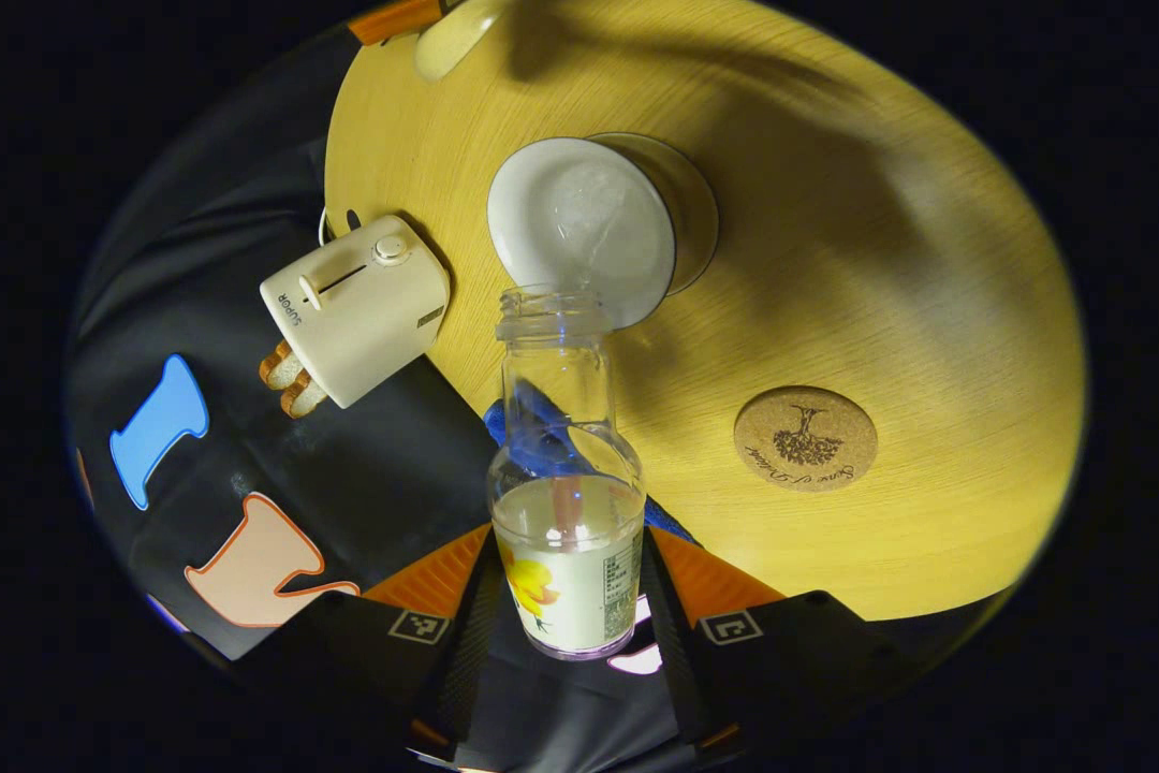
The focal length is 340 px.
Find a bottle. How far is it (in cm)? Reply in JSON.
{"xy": [567, 495], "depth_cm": 9.8}
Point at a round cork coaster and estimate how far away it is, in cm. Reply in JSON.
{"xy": [805, 431], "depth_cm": 16.2}
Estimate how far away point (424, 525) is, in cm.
39.5
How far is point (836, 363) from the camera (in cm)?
12.7
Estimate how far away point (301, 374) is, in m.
0.250
